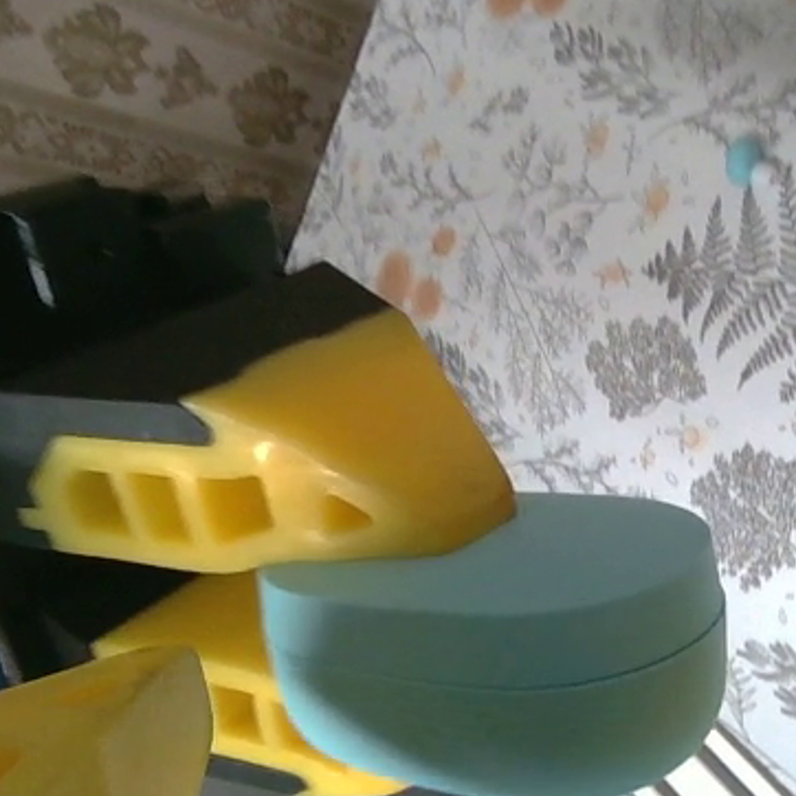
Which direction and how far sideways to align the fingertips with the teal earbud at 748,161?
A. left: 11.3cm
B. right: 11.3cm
B
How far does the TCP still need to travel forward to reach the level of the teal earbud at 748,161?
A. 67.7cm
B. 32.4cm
B
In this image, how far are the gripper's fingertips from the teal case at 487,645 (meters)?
0.012m
